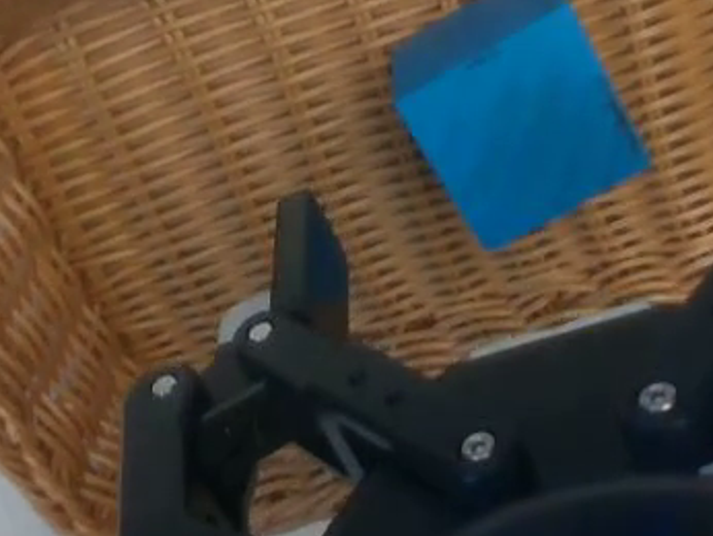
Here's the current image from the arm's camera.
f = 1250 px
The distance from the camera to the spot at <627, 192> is 38.5 centimetres.
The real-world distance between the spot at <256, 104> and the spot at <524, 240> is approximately 9.3 centimetres.
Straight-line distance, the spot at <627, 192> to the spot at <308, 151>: 9.9 centimetres.
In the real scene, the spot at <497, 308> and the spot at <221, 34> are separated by 12.2 centimetres, point to point.
